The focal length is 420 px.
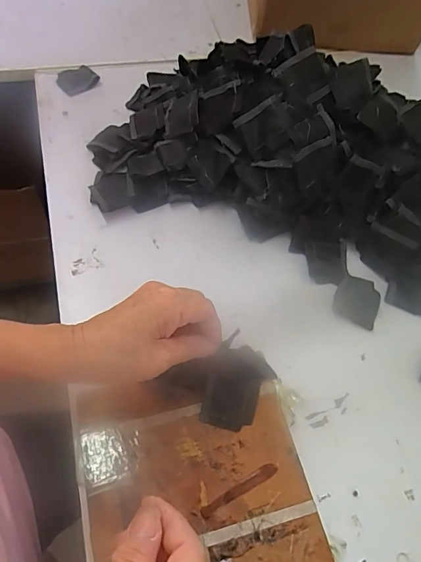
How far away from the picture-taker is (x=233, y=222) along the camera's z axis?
0.496 metres

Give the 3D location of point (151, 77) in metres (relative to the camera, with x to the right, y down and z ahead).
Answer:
(-0.087, -0.299, 0.616)

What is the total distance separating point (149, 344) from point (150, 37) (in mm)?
631

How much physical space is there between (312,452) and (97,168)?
1.321ft

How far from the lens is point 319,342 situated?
435 mm

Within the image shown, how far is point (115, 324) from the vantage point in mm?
279

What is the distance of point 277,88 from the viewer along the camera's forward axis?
1.460 ft

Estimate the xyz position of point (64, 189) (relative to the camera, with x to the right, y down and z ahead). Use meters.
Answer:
(-0.178, -0.111, 0.509)

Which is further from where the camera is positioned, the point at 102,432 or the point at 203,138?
the point at 203,138

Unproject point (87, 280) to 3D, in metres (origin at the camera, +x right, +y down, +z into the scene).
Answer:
(-0.132, 0.000, 0.450)

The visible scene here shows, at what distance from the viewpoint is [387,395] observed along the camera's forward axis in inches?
16.17

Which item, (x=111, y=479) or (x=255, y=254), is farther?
(x=255, y=254)

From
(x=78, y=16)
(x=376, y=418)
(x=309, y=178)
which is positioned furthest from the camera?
(x=78, y=16)

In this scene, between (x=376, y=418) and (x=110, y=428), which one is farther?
(x=376, y=418)

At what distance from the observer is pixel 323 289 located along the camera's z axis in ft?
1.522

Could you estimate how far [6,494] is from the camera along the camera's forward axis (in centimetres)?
36.6

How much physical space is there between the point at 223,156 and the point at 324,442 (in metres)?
0.321

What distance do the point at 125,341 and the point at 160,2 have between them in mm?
714

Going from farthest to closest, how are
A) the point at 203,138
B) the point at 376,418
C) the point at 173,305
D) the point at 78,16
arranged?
the point at 78,16 → the point at 203,138 → the point at 376,418 → the point at 173,305

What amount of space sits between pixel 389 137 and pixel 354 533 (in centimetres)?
39.6

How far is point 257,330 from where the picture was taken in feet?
1.436

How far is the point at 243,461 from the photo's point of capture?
357 millimetres

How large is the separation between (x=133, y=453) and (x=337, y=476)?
18.0 cm
